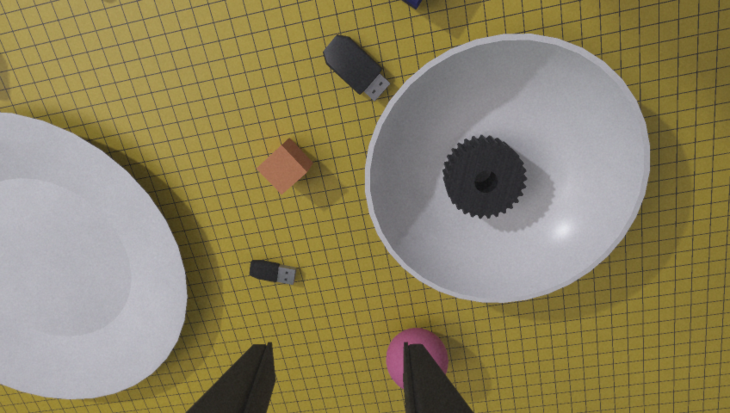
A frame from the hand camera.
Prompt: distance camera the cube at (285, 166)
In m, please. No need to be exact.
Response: ~0.28 m

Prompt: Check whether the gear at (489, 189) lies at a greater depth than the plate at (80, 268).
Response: No

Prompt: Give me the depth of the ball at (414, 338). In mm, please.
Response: ~314 mm

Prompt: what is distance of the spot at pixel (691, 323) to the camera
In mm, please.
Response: ~325 mm

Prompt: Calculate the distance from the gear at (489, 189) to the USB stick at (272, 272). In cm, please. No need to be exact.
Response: ~16 cm

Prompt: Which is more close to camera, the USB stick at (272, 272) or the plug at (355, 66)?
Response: The plug

